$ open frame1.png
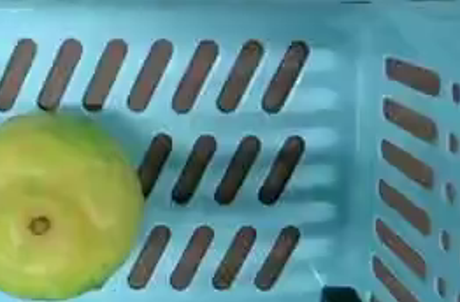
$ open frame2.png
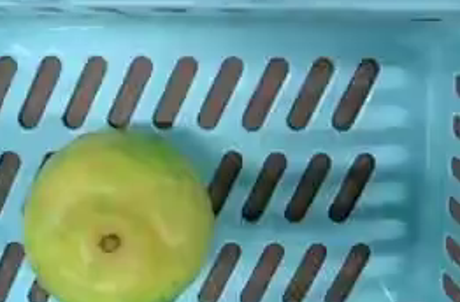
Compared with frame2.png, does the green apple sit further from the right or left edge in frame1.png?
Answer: right
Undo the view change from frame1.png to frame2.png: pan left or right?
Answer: right
